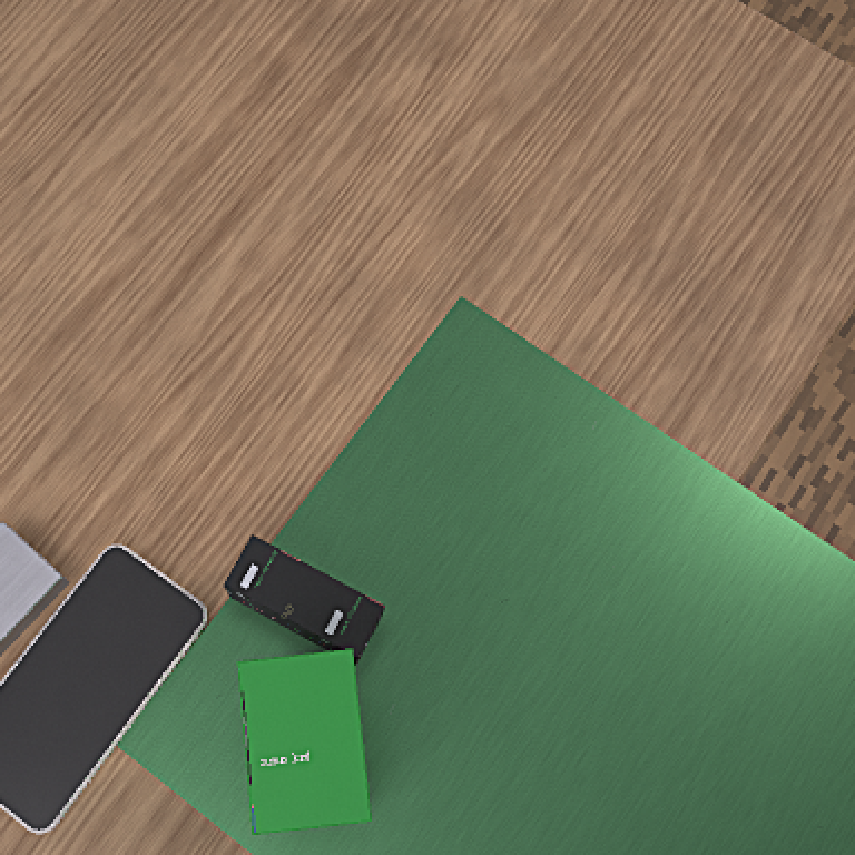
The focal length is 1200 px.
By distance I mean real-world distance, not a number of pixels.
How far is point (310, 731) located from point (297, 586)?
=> around 13.6cm
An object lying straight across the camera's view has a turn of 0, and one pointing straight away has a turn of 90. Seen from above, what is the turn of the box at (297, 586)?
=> around 27 degrees
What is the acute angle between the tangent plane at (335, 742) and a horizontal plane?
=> around 0 degrees
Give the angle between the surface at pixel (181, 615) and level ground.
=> around 0 degrees
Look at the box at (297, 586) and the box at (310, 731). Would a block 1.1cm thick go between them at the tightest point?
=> no
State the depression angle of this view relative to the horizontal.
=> around 73 degrees
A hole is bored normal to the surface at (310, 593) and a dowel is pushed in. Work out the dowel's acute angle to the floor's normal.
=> around 0 degrees
